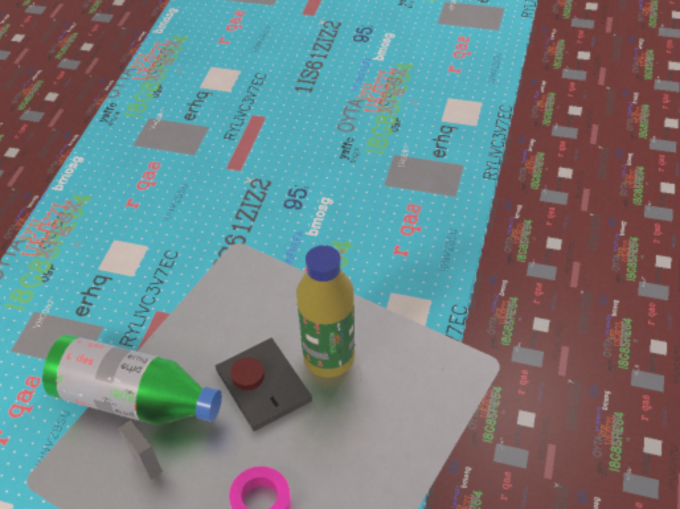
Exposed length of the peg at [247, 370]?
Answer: 0.4 inches
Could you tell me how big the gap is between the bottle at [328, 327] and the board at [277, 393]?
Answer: 0.6 inches
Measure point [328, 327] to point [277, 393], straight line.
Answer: 3.6 inches
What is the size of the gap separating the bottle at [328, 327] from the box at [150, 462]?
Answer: 6.7 inches
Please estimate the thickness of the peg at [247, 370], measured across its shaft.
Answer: 1.3 inches
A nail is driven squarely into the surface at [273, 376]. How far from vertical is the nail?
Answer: 0 degrees
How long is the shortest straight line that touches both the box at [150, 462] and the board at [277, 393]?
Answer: 3.6 inches
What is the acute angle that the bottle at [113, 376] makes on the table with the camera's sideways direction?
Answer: 16 degrees
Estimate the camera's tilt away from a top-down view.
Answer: 41 degrees
